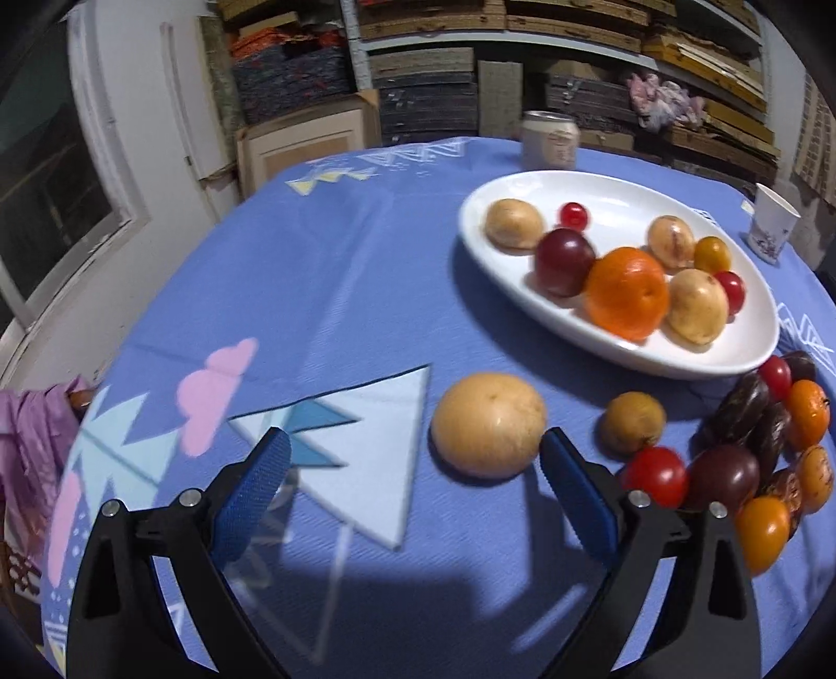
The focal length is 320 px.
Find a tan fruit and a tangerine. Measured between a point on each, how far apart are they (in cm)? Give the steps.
Tan fruit: pixel (489, 420), depth ≈ 10.8 cm
Tangerine: pixel (625, 293), depth ≈ 12.2 cm
Gap across the image ≈ 8.6 cm
Depth gap = 12.2 − 10.8 = 1.4 cm
Distance = √(gap across the image² + depth gap²) = √(8.6² + 1.4²) = 8.7 cm
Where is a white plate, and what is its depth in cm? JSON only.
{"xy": [622, 208], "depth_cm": 24.4}
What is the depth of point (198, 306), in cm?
22.9
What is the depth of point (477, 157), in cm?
37.6
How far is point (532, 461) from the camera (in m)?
0.113
